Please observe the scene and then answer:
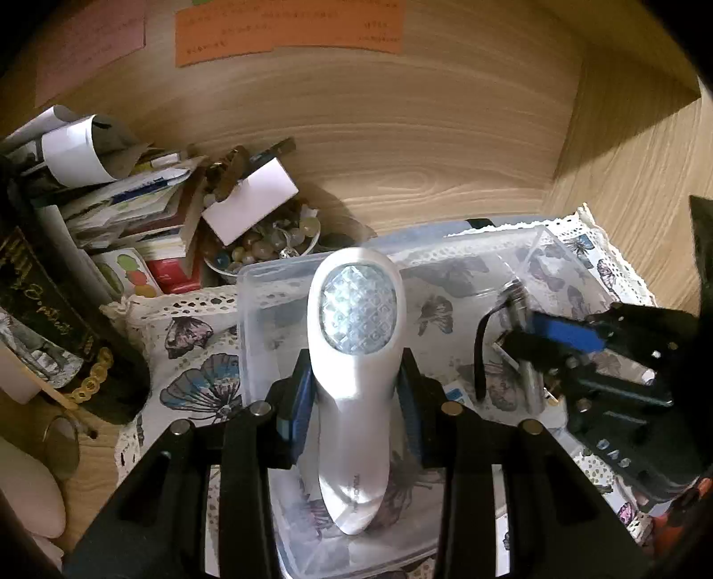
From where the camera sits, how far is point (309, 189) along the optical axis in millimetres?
275

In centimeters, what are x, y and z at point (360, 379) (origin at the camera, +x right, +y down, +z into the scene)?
(0.1, 3.3, 9.4)

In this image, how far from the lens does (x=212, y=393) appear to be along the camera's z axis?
0.16 meters

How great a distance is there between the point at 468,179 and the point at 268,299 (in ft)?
0.97

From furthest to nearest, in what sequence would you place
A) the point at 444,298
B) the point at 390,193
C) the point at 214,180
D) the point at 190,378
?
the point at 390,193 > the point at 444,298 > the point at 214,180 > the point at 190,378

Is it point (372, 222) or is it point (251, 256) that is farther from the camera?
point (372, 222)

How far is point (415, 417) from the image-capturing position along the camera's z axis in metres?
0.08

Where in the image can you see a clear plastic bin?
[249,285]

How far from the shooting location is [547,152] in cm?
32.0

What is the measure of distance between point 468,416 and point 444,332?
149mm

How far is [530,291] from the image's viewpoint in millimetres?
255

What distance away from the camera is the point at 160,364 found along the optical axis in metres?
0.17

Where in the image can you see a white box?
(249,205)

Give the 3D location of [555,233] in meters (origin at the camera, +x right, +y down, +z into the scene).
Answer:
(0.294, -0.082, 0.322)

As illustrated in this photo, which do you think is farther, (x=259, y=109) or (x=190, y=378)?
(x=259, y=109)

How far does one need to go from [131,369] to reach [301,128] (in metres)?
0.26

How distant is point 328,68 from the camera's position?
18.8 cm

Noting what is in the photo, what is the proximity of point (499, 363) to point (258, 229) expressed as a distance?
0.22 meters

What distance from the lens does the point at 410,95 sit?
8.98 inches
